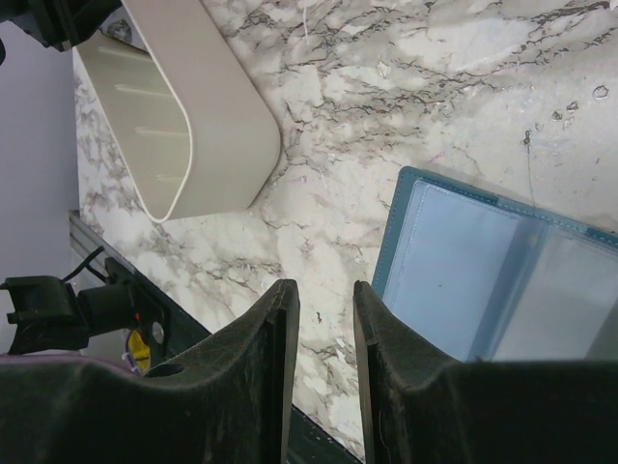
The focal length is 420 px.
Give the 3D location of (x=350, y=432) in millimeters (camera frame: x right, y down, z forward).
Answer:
(32, 152, 314)

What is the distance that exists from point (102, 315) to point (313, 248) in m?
0.363

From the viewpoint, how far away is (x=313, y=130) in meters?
0.303

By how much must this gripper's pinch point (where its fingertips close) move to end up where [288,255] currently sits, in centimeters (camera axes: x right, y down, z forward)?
(-2.2, -0.1, 19.4)

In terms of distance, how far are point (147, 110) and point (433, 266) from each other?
1.029 feet

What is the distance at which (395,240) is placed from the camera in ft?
0.797

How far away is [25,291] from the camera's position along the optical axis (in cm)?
49.7

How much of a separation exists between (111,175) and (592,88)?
59.7 cm

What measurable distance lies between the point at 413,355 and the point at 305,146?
0.249 meters

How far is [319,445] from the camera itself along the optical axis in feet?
1.130

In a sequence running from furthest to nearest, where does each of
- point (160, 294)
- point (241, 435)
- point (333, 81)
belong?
point (160, 294)
point (333, 81)
point (241, 435)

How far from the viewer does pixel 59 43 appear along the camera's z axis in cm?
35.0

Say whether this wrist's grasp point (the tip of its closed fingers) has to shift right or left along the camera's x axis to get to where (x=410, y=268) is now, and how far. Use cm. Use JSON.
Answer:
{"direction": "right", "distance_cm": 5.3}

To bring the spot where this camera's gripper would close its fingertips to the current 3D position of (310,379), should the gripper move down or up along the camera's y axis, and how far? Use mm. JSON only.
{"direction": "down", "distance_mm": 101}

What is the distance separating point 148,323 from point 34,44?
47.1cm

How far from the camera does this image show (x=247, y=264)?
38.7 cm

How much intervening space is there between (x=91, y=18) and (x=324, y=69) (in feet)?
0.739

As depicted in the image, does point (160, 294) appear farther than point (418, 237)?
Yes

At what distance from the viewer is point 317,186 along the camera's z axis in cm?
30.7

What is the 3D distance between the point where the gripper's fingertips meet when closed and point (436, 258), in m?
0.099

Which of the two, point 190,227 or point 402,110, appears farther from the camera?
point 190,227

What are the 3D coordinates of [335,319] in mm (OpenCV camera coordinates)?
(20, 65, 311)

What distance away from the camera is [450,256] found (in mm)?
218

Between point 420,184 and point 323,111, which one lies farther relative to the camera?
point 323,111

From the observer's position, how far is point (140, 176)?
0.370 m

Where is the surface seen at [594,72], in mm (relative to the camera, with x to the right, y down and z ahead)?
(124, -69, 172)

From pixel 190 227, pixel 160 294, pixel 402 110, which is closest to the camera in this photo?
pixel 402 110
